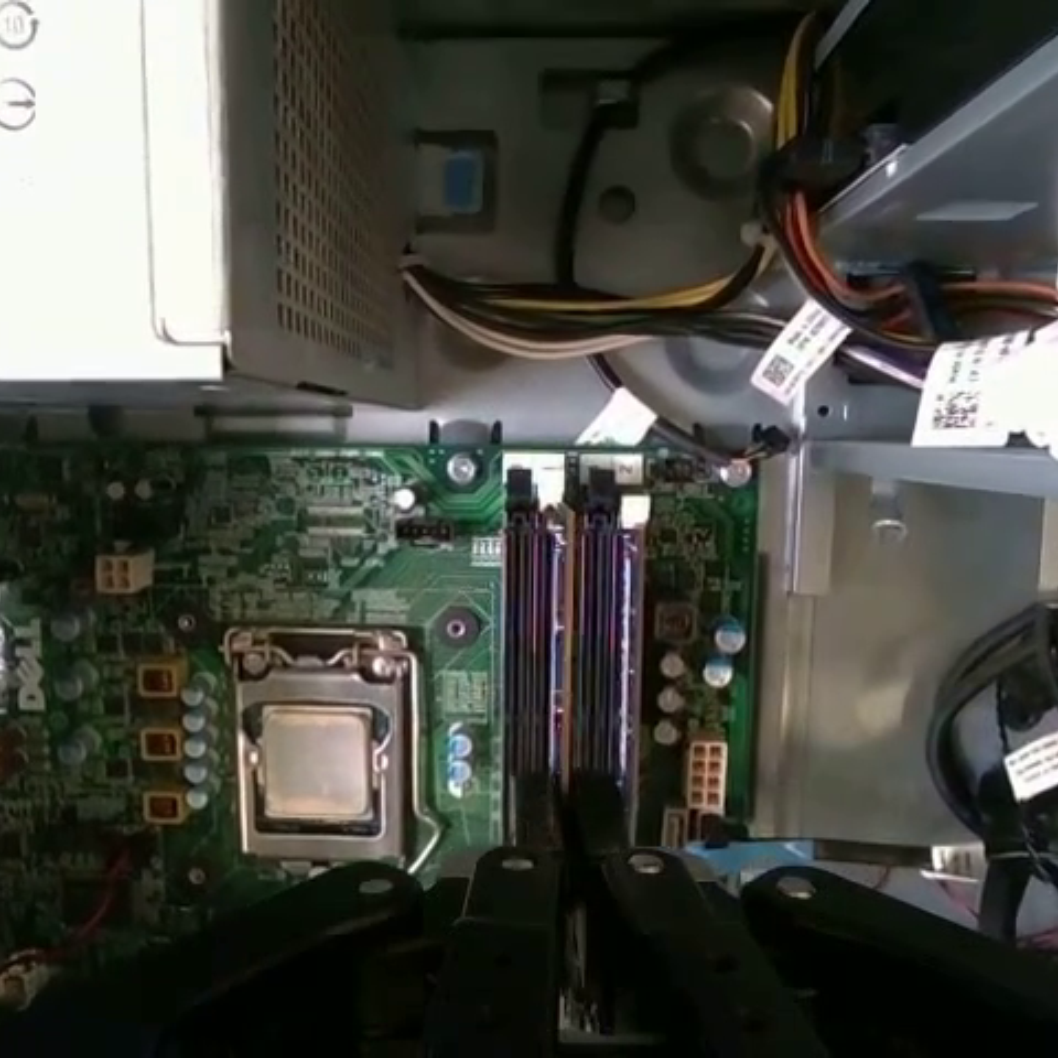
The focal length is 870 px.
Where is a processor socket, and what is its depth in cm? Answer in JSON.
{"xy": [329, 710], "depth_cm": 23.7}
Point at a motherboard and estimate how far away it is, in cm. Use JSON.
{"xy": [181, 677], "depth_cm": 24.0}
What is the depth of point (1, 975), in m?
0.26
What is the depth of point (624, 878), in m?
0.11
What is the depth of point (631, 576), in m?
0.21
